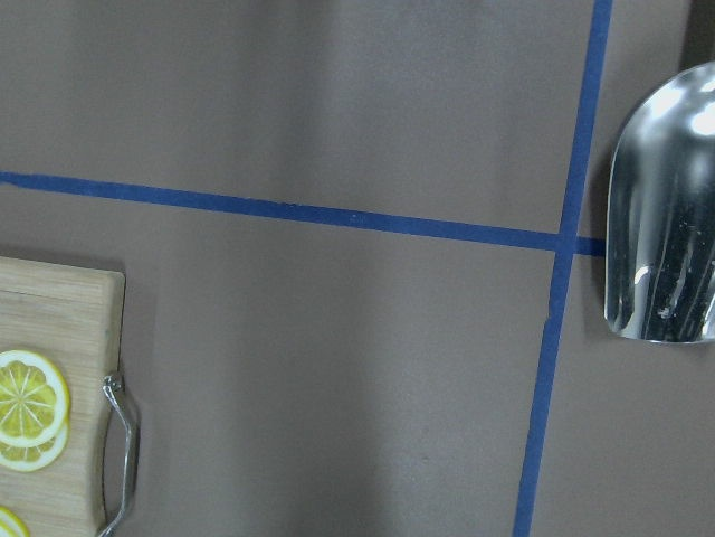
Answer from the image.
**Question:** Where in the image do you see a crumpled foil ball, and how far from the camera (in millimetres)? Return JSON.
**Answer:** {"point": null, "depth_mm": null}

**Question:** What's the camera's distance to the metal scoop seen at (x=665, y=224)? Give it in millimetres. Return JSON.
**Answer:** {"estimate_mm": 269}

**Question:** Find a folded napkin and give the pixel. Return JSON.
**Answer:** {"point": null}

